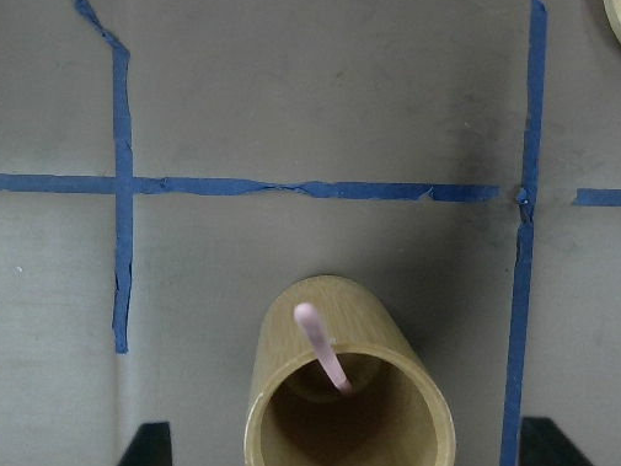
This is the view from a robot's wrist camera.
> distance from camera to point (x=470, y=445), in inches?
13.9 in
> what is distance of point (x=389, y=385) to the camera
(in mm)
311 mm
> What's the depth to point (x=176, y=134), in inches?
12.8 in
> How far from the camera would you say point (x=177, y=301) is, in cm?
33.9 cm
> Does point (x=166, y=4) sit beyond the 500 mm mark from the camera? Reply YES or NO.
NO
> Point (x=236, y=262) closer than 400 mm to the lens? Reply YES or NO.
YES
